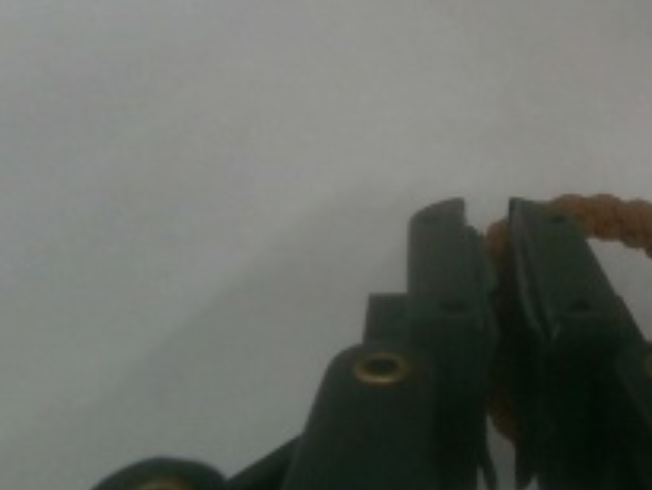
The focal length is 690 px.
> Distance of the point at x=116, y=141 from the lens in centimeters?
13.9
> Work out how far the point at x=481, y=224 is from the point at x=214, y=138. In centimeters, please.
5.6
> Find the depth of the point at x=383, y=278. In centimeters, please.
13.0
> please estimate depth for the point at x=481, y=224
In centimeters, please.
13.7
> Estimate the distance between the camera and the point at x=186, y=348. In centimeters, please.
12.2
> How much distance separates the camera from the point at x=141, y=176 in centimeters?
13.6
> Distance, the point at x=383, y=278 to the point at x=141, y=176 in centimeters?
5.0
